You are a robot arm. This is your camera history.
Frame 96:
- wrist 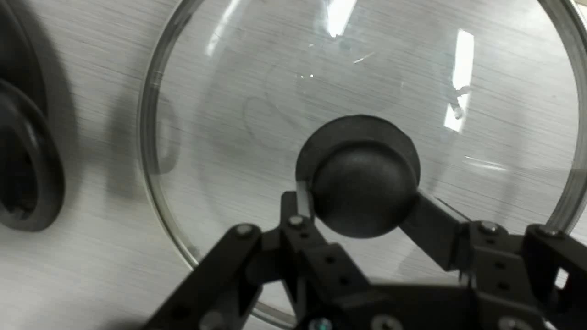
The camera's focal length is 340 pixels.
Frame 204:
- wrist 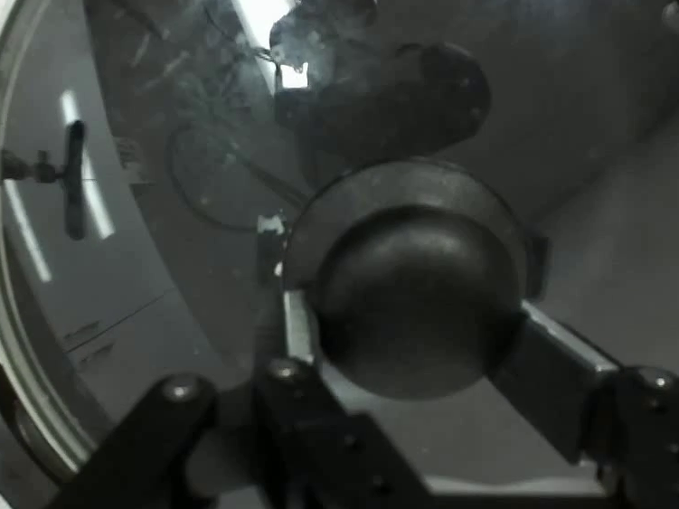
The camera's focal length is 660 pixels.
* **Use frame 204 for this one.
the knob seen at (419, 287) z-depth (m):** 0.153
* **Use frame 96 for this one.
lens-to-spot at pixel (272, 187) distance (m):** 0.285
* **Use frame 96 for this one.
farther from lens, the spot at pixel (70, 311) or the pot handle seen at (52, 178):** spot at pixel (70, 311)
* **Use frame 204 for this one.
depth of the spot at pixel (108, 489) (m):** 0.090
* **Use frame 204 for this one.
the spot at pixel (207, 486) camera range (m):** 0.115
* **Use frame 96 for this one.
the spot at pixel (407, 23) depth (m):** 0.230
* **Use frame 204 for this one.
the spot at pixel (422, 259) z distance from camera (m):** 0.152
